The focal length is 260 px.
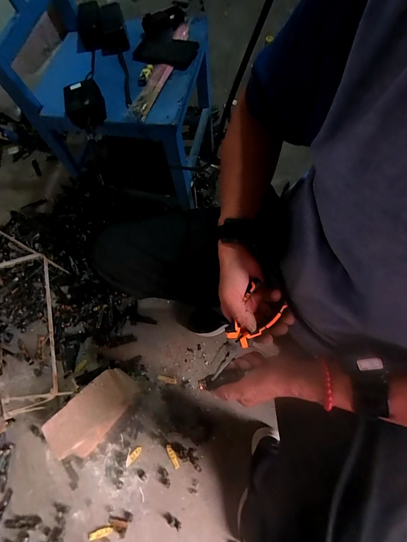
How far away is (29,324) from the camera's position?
0.84 meters

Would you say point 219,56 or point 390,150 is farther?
point 219,56

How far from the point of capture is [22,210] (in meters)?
0.95

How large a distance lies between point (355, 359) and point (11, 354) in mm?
939

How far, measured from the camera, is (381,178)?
8.91 inches

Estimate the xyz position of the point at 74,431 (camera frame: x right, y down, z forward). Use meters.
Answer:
(-0.321, 0.400, 0.652)

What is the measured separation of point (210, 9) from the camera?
0.92 meters

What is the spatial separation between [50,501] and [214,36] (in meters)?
1.54

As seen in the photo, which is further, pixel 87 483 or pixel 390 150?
pixel 87 483

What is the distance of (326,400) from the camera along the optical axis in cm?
32.1

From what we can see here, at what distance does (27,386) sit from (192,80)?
3.102 feet

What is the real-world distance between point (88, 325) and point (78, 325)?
3.8cm

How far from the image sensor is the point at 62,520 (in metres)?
0.66

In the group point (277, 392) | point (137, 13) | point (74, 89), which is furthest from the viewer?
point (137, 13)

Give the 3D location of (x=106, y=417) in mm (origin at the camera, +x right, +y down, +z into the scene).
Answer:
(-249, 375, 671)

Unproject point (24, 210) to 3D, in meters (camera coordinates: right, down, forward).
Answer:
(-0.646, -0.218, 0.945)

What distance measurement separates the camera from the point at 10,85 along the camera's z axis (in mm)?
594

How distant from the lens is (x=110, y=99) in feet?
1.87

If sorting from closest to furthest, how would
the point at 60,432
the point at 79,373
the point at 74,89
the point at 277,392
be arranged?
the point at 277,392 < the point at 74,89 < the point at 60,432 < the point at 79,373

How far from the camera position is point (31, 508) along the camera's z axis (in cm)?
68.0

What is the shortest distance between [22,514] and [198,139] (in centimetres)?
112.3

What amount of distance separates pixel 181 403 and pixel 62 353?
1.315 feet

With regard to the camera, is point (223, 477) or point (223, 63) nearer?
point (223, 477)
